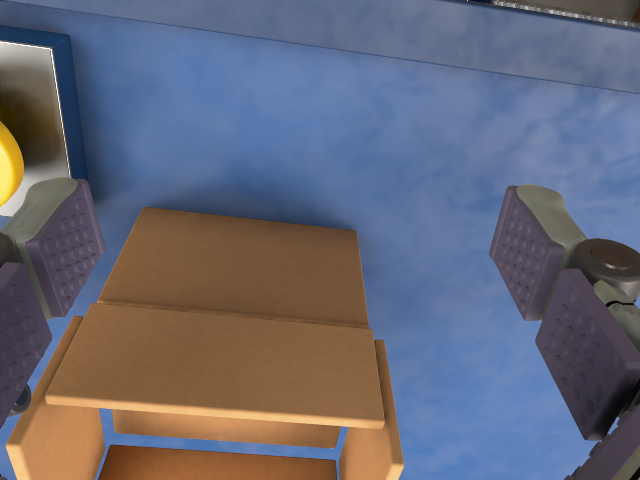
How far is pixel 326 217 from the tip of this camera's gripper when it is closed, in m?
0.347

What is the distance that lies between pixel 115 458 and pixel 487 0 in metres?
0.998

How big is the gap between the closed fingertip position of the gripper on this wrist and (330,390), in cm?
21.6

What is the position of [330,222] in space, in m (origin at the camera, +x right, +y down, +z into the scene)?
(0.010, -0.016, 0.490)

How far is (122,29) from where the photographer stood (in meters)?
0.386

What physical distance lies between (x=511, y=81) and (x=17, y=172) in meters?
0.379

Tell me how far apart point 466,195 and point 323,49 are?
18.5cm

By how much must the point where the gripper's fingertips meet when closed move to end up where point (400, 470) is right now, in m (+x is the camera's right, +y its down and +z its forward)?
(0.052, 0.141, 0.164)

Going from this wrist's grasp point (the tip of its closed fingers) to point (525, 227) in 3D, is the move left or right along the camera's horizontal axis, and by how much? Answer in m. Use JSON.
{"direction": "right", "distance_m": 0.054}

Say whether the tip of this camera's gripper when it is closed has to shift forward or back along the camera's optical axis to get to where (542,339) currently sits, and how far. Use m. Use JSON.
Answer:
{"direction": "back", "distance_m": 0.025}

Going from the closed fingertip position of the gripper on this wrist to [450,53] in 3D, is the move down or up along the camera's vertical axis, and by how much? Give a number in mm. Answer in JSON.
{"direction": "up", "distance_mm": 132}

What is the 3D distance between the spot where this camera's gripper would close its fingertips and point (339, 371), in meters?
0.224

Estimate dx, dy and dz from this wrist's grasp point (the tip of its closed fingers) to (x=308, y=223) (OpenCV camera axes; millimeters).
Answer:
(-5, -9, 350)

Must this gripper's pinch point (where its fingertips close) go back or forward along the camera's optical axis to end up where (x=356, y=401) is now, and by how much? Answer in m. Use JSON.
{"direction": "forward", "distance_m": 0.186}

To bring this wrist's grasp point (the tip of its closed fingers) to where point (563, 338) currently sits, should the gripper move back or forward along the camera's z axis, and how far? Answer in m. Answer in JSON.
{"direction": "back", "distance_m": 0.034}

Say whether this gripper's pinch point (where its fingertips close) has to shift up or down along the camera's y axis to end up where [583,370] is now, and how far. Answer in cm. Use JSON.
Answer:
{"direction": "down", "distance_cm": 3.1}

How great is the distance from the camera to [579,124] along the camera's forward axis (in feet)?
1.430

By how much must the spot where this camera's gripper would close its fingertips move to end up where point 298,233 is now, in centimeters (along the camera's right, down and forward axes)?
(-1.4, 0.0, 33.5)

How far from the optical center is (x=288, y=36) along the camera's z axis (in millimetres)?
377

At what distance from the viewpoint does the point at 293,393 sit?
323 millimetres
